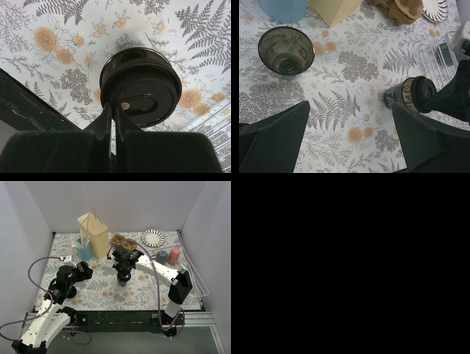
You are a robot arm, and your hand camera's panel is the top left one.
1. Between the spot at (26, 97) and the takeout coffee at (138, 84), what's the distance (centimetres)?
roughly 28.1 centimetres
2. So is the takeout coffee at (138, 84) further from the camera than 20 centimetres, would you say? Write 1 for yes and 0 for no.
0
3. Work out how far the spot at (40, 110) is from the spot at (118, 24). Use centimetres.
roughly 25.2 centimetres
4. Range to the spot at (39, 35) (centimetres)?
roughly 24.0 centimetres
